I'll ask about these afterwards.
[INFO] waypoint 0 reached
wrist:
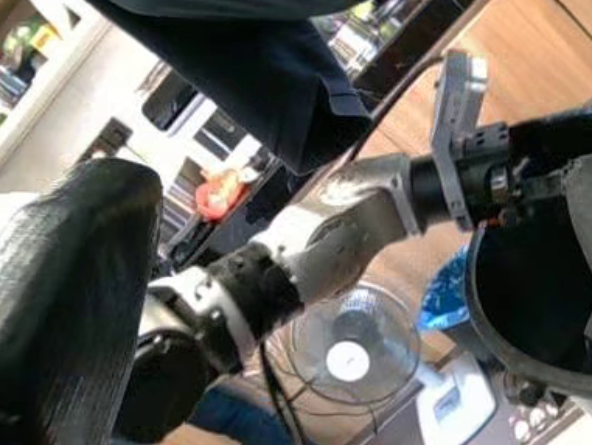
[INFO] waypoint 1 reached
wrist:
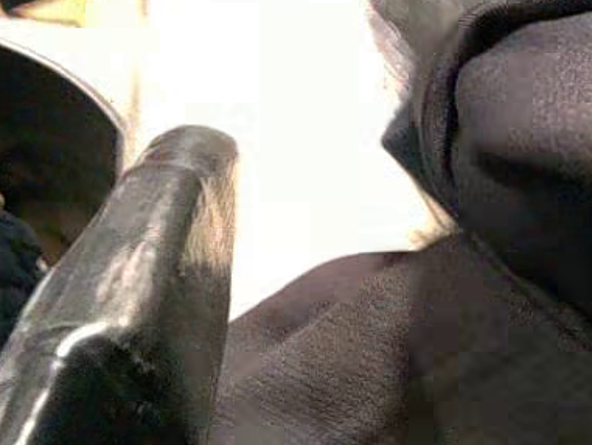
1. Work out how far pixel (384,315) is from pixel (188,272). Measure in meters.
0.057
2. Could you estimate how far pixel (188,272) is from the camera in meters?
0.068
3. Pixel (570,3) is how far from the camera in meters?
0.071
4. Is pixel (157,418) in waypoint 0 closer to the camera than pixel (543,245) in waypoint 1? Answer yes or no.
No
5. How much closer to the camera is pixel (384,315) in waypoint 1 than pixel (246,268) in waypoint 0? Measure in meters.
0.242
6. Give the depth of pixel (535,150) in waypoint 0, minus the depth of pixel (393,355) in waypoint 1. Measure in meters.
0.245
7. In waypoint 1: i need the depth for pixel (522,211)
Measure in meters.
0.082
